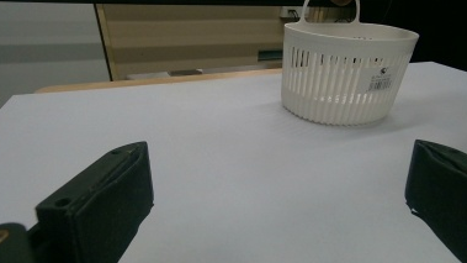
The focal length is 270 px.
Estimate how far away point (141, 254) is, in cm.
16.1
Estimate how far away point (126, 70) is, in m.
1.34
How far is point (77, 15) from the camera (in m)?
1.13
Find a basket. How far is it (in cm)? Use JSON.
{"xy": [346, 58], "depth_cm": 27.4}
